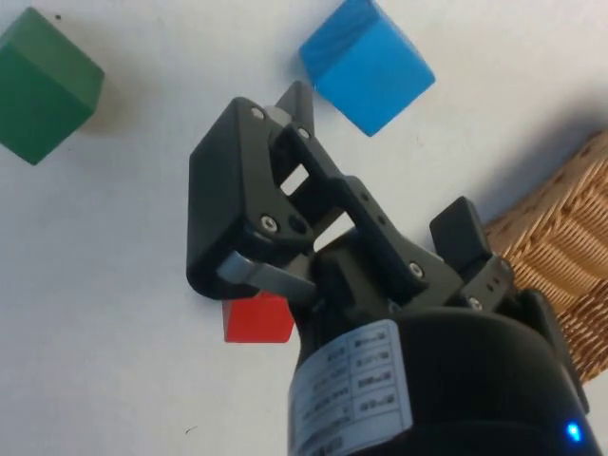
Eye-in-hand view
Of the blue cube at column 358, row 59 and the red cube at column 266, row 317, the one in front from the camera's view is the blue cube.
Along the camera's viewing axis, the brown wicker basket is 0.457 m out.
